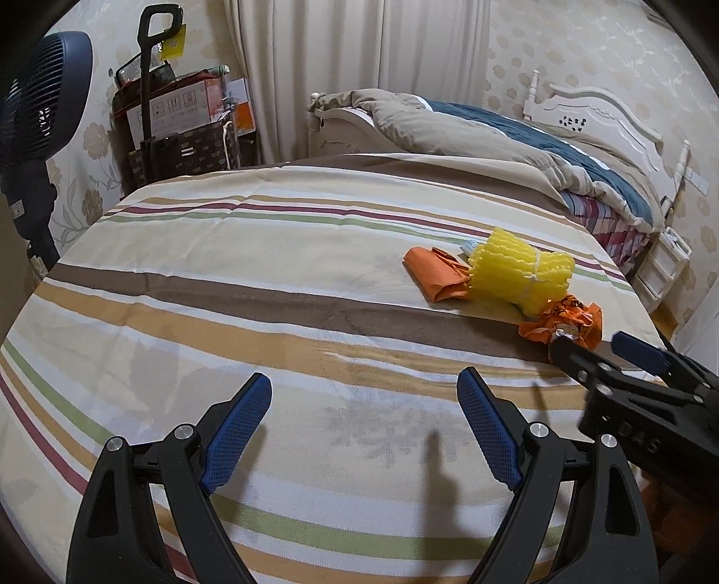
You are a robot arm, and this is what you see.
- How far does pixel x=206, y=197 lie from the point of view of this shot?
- 29.5 centimetres
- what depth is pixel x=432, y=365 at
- 15.3 centimetres
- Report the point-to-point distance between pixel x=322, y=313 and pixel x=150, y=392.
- 12.4 centimetres
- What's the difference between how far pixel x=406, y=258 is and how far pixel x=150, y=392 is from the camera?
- 8.8 centimetres
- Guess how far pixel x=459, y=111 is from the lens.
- 93.9 centimetres
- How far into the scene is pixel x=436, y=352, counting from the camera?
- 15.9 centimetres
